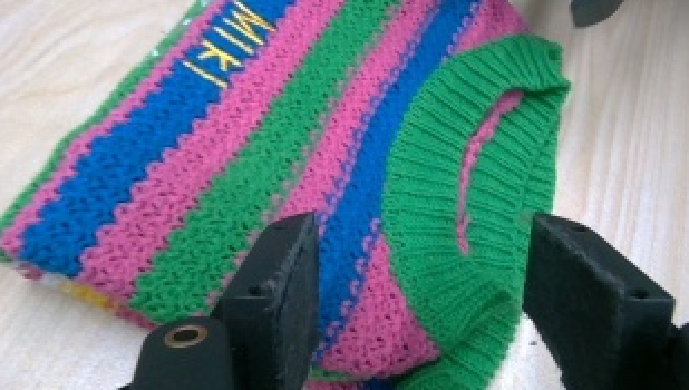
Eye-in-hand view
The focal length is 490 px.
Which is closer to the camera if you compare the green collar at (473, 192) and the spot at (355, 279)? Return JSON.
Answer: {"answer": "spot at (355, 279)"}
Which is closer to the camera if you compare the spot at (620, 359) and the spot at (609, 197)? Return JSON.
Answer: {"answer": "spot at (620, 359)"}
Which is closer to the camera if you compare the spot at (471, 255) and the spot at (551, 181)? Return JSON.
Answer: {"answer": "spot at (471, 255)"}
What is the distance between the camera and the spot at (226, 128), in cm? Return JSON.
Answer: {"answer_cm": 14.2}
What's the camera depth reading for the spot at (275, 70), in cm? Return JSON.
Answer: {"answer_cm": 15.6}
how far away is the spot at (551, 181) from the green collar at (473, 192)
In cm, please. Return JSON.
Answer: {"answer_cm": 3.2}
